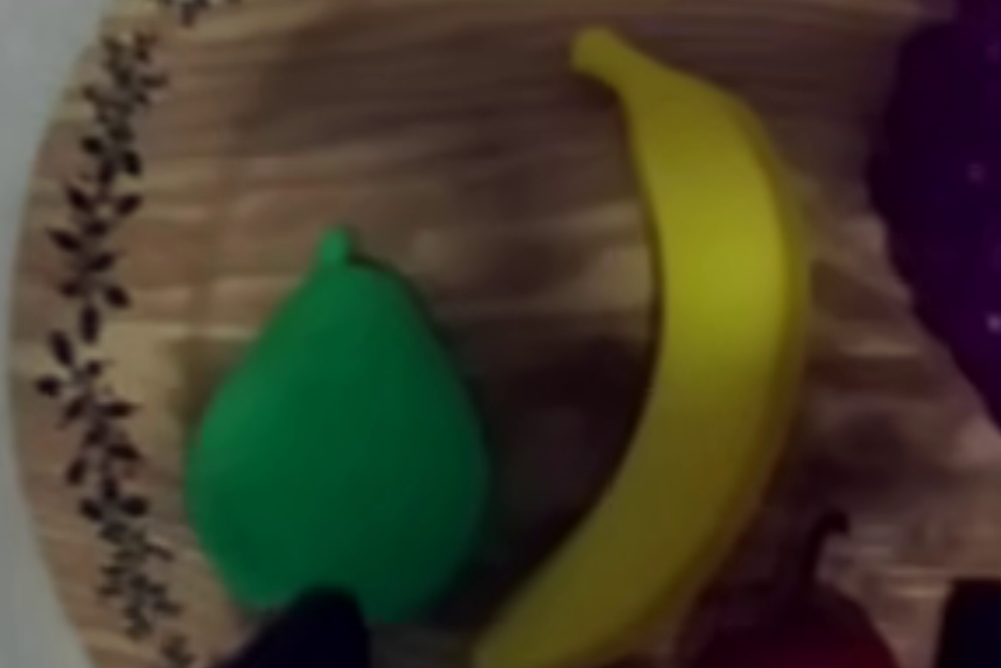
### Is the yellow banana on the right-hand or left-hand side of the green pear in this picture?
[1] left
[2] right
2

### in the image, relative to the round wooden board located at (439, 103), is the yellow banana left or right?
[1] right
[2] left
1

### To land on the green pear, should the round wooden board located at (439, 103) move up or down on screen?
[1] down
[2] up
1

### To reach the round wooden board located at (439, 103), which vertical direction in the picture must the yellow banana travel?
[1] up
[2] down
1

### width of the green pear more than 40 millimeters?
[1] No
[2] Yes
2

